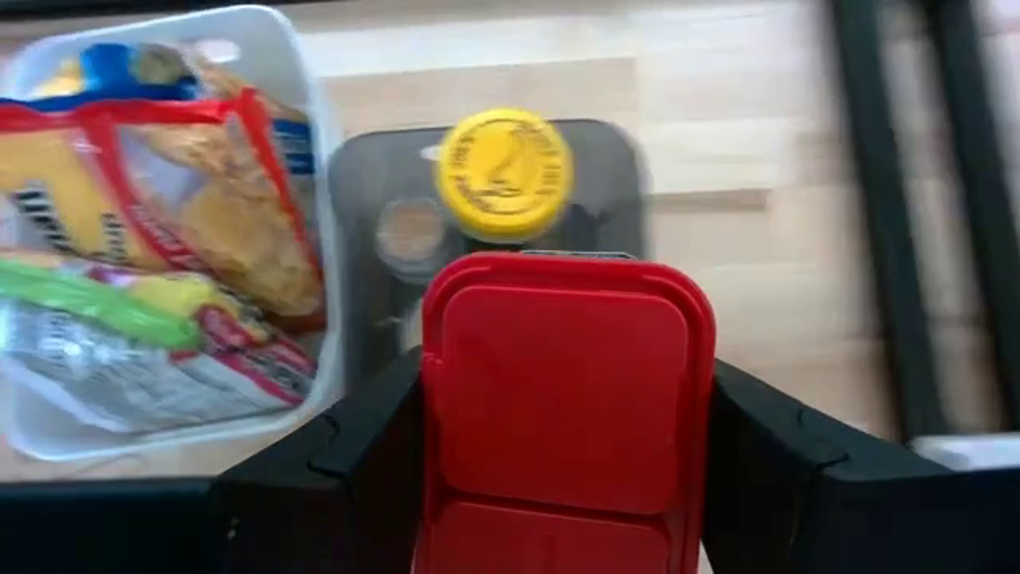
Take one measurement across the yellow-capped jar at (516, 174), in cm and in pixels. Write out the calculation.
True size ~ 5.0 cm
Edges: (435, 184), (573, 168)
Size in pixels = sqrt((573 - 435)**2 + (184 - 168)**2) = 139 px
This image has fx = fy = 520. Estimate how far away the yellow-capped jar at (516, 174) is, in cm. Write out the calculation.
Distance = focal length * true size / size in pixels = 520 * 5.0 / 139 = 18.7 cm
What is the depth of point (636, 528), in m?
0.080
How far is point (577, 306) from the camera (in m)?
0.079
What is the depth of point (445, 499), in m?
0.085
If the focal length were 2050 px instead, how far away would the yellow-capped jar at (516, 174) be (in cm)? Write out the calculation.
Distance = focal length * true size / size in pixels = 2050 * 5.0 / 139 = 73.7 cm
